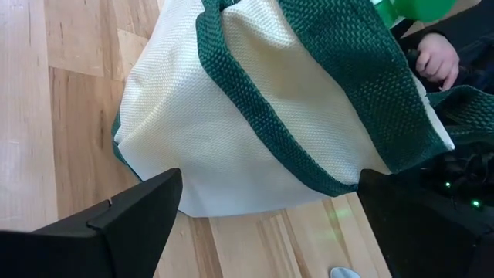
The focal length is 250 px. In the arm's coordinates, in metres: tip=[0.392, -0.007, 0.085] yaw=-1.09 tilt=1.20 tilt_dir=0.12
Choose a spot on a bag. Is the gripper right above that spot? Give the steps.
Bag: pixel (275, 101)
Spot straight below the gripper: (271, 185)
Offset right in the picture ≈ -0.024 m
Offset up in the picture ≈ 0.014 m
Picture right, in the arm's axes = (cos(yaw), sin(yaw)) = (cos(-1.09), sin(-1.09)) = (0.462, -0.887)
Picture up, in the arm's axes = (-sin(yaw), cos(yaw)) = (0.887, 0.462)
Move = offset right * picture right + offset up * picture up = -0.024 * (0.462, -0.887) + 0.014 * (0.887, 0.462) = (0.001, 0.028) m
Target = tip + move = (0.392, -0.007) + (0.001, 0.028) = (0.393, 0.021) m
Length of the move = sqrt(0.001^2 + 0.028^2) = 0.028 m
Lined up (within 0.02 m)? 0.028 >= 0.02, so no
